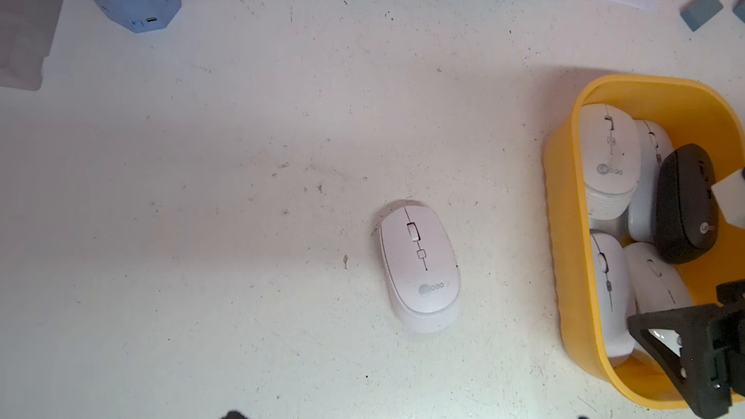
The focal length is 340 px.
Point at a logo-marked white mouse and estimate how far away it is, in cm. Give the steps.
Pixel: (420, 267)
Edges: (384, 274), (455, 257)
Apparent span = sqrt((455 - 384)^2 + (274 - 257)^2) = 73 px
Real span: about 5.8 cm
Depth = focal length * real span / apparent span = 340 * 5.8 / 73 = 27.0 cm
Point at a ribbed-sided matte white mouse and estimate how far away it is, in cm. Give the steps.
Pixel: (608, 157)
Edges: (605, 104), (617, 217)
Apparent span = sqrt((617 - 605)^2 + (217 - 104)^2) = 114 px
Real span: about 9.4 cm
Depth = focal length * real span / apparent span = 340 * 9.4 / 114 = 28.0 cm
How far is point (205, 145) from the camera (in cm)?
28.8
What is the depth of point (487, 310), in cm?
30.3
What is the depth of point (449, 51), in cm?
33.8
